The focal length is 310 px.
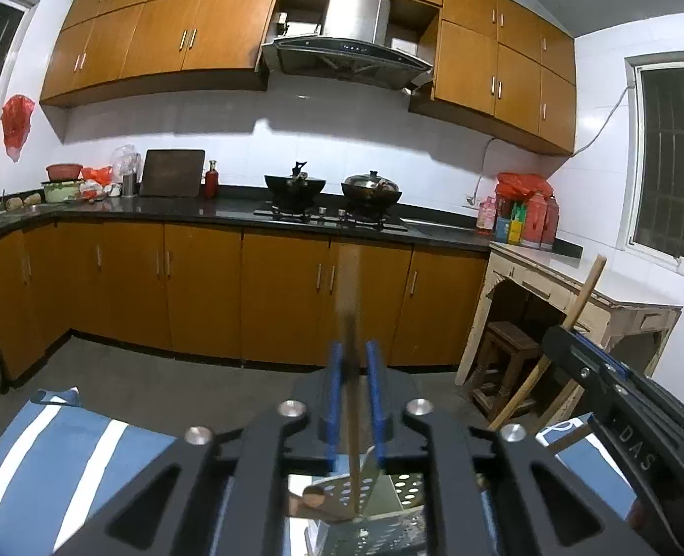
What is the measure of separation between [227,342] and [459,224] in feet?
5.175

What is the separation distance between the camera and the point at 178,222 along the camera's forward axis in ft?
3.828

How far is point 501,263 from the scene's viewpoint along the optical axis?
1242mm

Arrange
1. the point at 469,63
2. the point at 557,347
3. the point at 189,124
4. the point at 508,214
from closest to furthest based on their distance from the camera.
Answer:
1. the point at 557,347
2. the point at 469,63
3. the point at 189,124
4. the point at 508,214

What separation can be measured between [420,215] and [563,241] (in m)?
1.005

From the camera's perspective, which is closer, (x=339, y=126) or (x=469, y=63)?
(x=469, y=63)

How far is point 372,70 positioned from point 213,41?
85.8cm

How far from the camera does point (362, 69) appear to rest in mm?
1341

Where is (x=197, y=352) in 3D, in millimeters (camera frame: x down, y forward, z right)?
(375, 1390, -736)

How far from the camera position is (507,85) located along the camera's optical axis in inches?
51.05

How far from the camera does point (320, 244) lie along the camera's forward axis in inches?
50.40

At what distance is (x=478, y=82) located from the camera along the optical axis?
1284 millimetres

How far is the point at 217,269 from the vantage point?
4.120 ft

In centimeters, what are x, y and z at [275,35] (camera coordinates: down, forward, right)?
(-140.8, 132.6, -40.8)

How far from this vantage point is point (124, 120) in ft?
4.651

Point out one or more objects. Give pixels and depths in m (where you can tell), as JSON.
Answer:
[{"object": "perforated metal utensil holder", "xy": [379, 517], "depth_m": 0.152}, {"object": "wooden stick", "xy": [351, 398]}, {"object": "kitchen counter", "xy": [206, 210], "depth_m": 1.292}]

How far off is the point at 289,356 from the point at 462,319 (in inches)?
35.48

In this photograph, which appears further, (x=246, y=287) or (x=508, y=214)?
(x=508, y=214)
